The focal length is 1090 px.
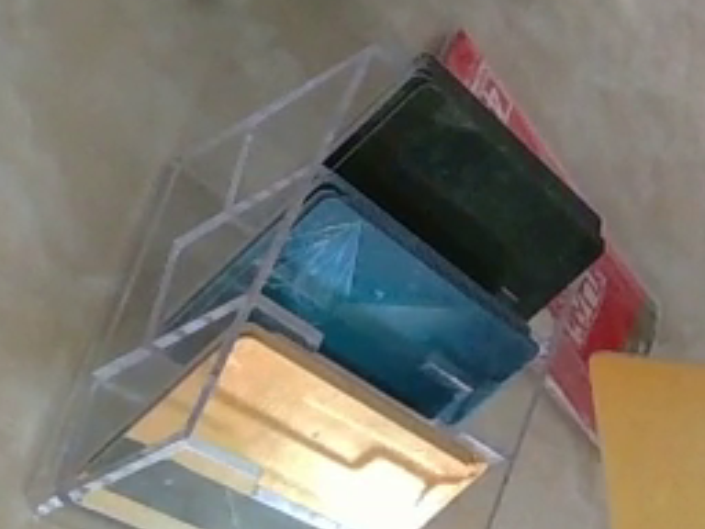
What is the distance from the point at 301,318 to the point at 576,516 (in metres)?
0.191

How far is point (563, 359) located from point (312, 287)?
0.164 meters

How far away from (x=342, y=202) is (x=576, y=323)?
0.180 m

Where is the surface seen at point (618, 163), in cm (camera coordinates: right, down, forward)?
(11.5, -4.3, 45.8)

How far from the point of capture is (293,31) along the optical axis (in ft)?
1.077

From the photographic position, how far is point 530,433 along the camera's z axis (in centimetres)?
39.3

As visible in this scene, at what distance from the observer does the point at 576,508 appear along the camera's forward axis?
410 millimetres

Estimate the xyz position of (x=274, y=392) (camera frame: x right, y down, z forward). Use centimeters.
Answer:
(-1.7, 2.9, 25.2)

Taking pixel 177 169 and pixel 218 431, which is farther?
pixel 177 169

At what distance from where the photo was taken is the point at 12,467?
0.254 meters

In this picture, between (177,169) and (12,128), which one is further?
(177,169)

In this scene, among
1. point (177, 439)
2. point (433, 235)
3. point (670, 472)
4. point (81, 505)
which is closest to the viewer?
point (670, 472)

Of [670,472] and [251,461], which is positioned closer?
[670,472]

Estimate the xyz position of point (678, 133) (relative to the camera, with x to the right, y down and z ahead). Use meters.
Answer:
(0.156, -0.062, 0.502)

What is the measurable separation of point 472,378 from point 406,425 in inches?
1.16

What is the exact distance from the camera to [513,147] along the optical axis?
10.97 inches

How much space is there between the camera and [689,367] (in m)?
0.186

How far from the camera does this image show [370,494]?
281 millimetres

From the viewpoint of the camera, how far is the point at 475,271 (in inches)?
11.65

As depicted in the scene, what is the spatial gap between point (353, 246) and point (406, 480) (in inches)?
2.62

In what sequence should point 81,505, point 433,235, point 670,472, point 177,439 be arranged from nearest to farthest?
point 670,472 → point 177,439 → point 81,505 → point 433,235

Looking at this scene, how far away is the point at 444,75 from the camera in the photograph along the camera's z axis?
0.860ft

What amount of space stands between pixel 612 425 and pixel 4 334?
0.452ft
